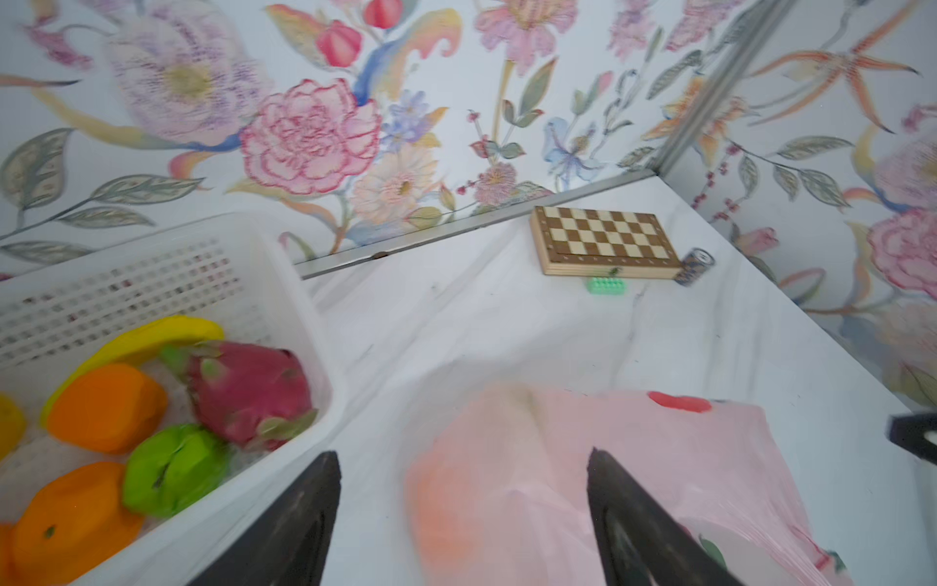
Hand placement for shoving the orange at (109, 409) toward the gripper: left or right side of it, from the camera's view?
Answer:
left
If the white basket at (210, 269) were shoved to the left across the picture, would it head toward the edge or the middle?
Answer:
the edge
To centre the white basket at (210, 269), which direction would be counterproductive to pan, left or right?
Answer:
right
